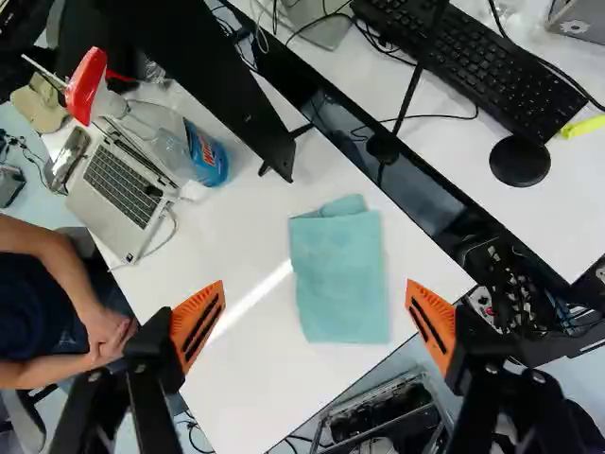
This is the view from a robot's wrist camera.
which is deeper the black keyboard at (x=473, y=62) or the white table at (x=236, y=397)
the white table

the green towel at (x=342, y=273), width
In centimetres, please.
16.4 cm

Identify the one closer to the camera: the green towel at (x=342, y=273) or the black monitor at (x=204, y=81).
the black monitor

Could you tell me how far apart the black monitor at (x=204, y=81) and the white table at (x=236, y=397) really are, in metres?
0.535 m

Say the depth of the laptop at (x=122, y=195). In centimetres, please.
56.9 cm

